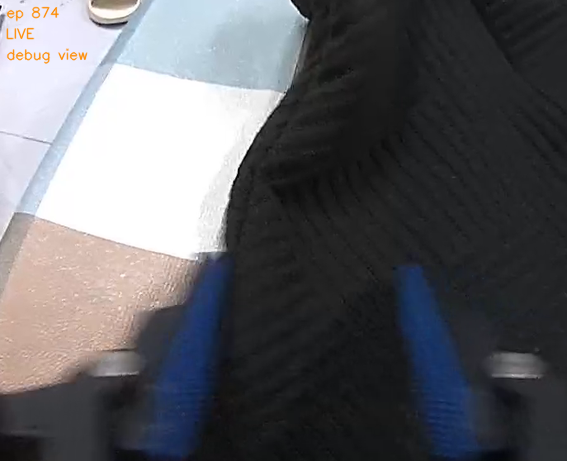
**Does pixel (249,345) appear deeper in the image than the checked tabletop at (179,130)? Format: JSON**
{"result": false}

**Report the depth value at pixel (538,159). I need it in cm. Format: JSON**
{"result_cm": 15.2}

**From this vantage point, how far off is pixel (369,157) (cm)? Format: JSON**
{"result_cm": 14.9}

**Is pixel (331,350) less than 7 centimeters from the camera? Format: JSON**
{"result": false}

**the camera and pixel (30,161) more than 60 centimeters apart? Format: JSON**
{"result": true}

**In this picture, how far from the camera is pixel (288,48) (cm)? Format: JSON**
{"result_cm": 20.5}

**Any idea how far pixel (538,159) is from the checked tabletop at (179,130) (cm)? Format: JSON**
{"result_cm": 12.6}

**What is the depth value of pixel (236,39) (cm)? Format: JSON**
{"result_cm": 20.7}

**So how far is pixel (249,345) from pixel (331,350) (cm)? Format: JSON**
{"result_cm": 2.0}

